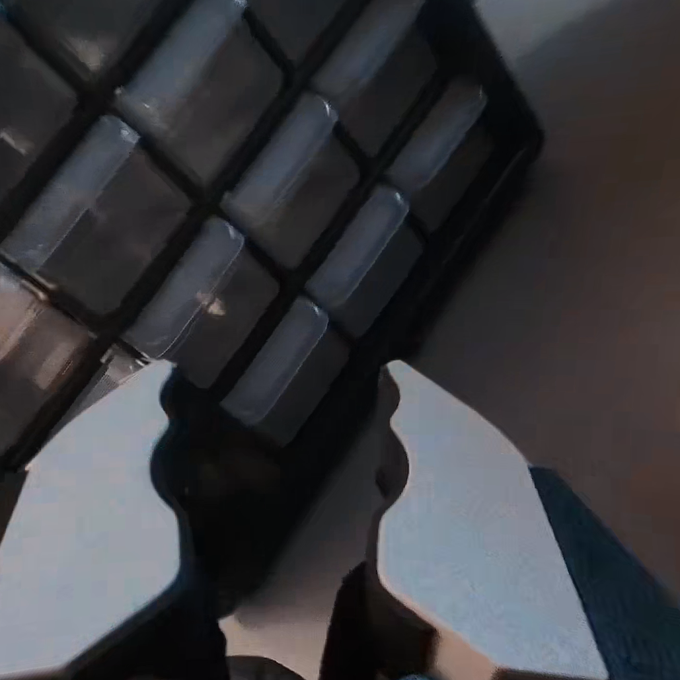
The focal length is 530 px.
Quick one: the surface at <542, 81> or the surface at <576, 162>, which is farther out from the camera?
The surface at <542, 81>
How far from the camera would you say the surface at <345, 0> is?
About 22.3 centimetres
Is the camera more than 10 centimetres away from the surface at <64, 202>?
Yes
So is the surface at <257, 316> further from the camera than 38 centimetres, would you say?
No
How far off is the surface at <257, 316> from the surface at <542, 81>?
About 22.8 centimetres
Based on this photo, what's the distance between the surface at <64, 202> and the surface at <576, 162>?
About 21.5 centimetres
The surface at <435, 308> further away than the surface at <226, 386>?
Yes
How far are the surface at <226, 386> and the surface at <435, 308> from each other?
About 10.6 centimetres
